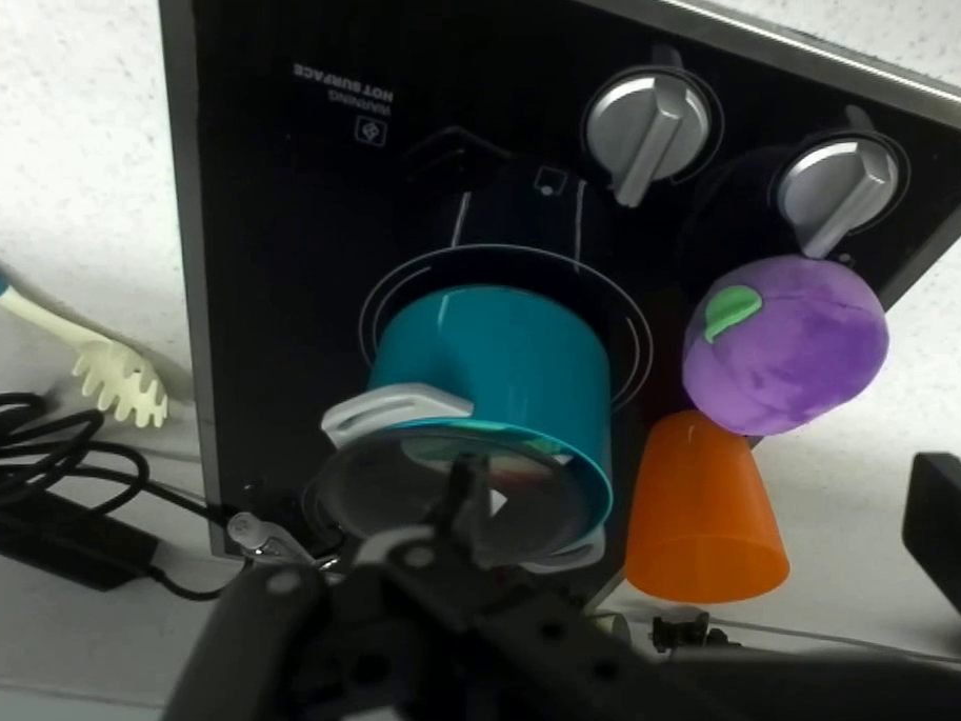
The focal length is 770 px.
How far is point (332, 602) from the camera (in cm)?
11.2
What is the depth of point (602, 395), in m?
0.331
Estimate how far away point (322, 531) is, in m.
0.540
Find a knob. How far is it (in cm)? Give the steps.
Position in the image: (647, 126)
Opposite edges: (597, 164), (701, 86)
Size in pixels = √((701 − 597)² + (164 − 86)²) = 130 px
True size ≈ 4.4 cm
Distance = focal length × true size / size in pixels = 770 × 4.4 / 130 = 26.1 cm
